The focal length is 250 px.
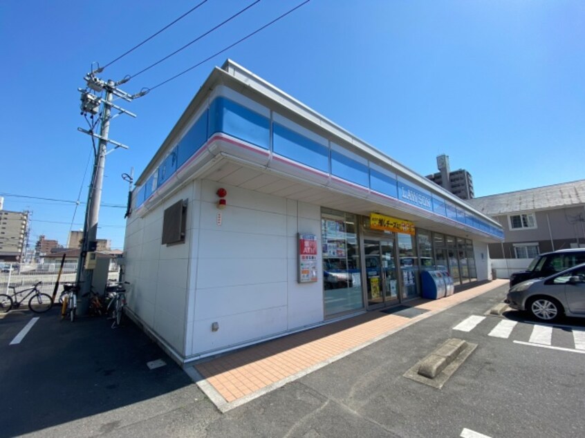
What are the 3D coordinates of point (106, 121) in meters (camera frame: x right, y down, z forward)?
(-7.71, -4.03, 10.38)

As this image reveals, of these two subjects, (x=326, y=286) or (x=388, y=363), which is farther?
(x=326, y=286)

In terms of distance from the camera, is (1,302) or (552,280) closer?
(552,280)

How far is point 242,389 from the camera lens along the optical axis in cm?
337

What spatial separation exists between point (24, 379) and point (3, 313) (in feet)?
24.7

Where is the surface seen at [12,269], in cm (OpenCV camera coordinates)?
(-1296, 232, 1155)

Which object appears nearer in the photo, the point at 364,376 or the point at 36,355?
the point at 364,376

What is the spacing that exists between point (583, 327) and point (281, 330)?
22.3 feet

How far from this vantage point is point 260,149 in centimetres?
398

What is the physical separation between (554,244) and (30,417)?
31.2 m

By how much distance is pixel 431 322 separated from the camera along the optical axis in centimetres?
647

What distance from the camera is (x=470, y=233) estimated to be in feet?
47.4

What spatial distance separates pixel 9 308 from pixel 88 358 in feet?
25.3

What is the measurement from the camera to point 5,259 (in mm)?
44438

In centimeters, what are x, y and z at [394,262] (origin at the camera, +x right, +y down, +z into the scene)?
(380, 164, 932)

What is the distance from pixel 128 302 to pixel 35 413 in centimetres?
678

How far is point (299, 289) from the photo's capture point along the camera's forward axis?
583 centimetres

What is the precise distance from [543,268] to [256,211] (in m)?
9.60

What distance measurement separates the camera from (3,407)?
303 centimetres

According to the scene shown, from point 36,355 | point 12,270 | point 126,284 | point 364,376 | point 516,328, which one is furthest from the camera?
point 12,270

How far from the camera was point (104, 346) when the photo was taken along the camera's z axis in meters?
5.31

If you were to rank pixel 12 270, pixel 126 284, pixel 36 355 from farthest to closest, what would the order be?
pixel 12 270, pixel 126 284, pixel 36 355

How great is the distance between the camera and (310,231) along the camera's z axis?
6.30 metres
